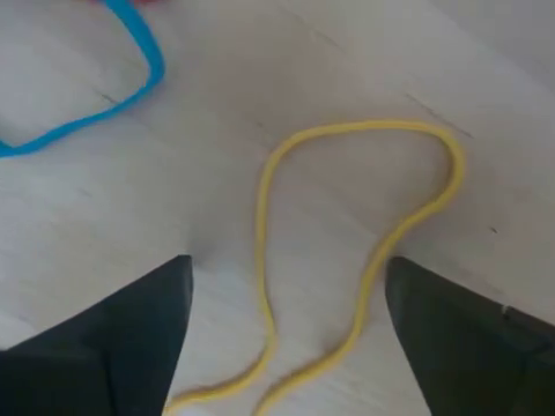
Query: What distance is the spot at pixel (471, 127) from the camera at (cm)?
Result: About 8.5 cm
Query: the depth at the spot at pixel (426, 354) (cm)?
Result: About 8.6 cm
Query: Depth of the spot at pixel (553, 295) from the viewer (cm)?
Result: About 10.3 cm
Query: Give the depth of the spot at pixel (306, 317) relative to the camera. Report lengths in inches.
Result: About 4.3 in
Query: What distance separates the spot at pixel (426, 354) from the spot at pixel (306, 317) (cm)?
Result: About 3.3 cm
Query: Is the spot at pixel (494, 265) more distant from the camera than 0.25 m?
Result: Nope
